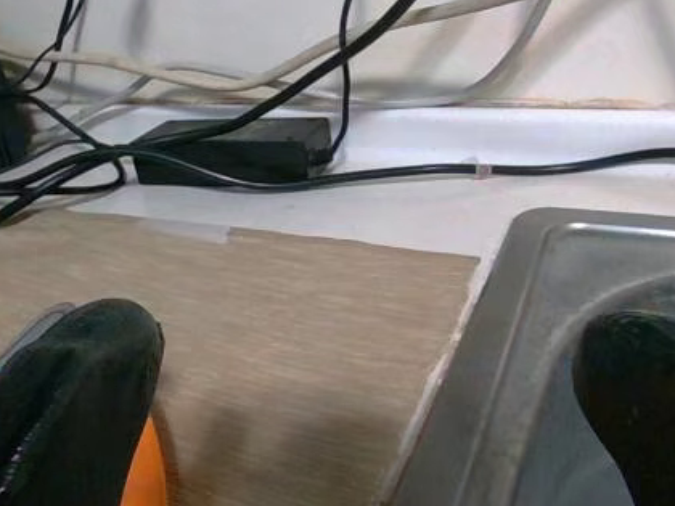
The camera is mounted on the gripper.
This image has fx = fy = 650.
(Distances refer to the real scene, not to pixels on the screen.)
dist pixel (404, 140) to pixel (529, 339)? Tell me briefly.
Just about 8.1 in.
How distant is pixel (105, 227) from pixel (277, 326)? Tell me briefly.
About 6.7 in apart.
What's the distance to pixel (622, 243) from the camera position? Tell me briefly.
Around 12.4 in.
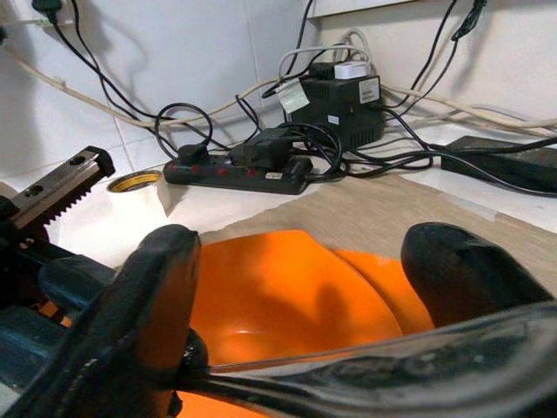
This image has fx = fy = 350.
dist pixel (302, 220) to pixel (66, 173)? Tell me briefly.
Just about 11.5 in.
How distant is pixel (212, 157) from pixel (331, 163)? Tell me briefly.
About 7.7 in apart.
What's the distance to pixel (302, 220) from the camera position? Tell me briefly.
Around 16.0 in.
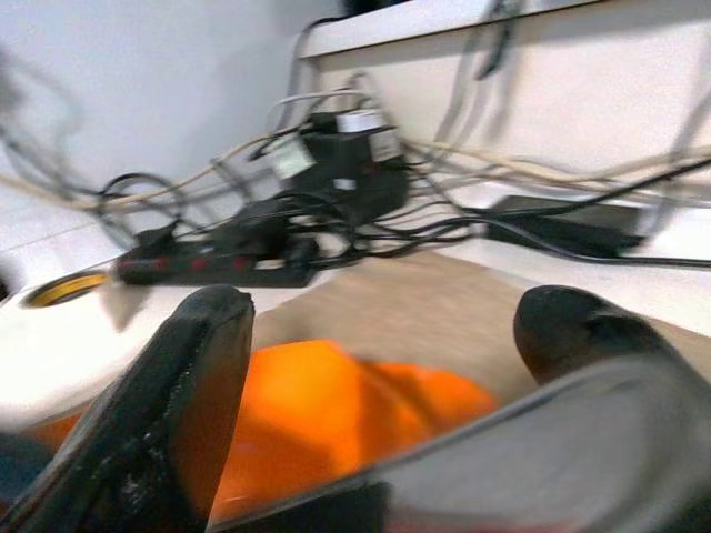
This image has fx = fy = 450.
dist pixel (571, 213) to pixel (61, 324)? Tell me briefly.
Just about 18.7 in.
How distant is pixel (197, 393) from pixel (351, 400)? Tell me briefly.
About 5.7 in apart.
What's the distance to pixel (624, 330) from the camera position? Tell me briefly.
Around 2.9 in.
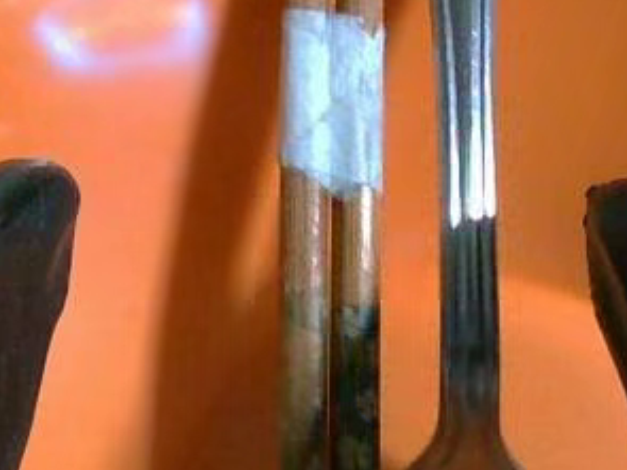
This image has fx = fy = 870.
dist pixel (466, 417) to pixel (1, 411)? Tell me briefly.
Just about 2.3 in.
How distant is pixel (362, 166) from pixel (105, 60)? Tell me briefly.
About 1.6 in apart.
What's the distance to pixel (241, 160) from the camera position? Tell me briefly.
Around 5.1 in.
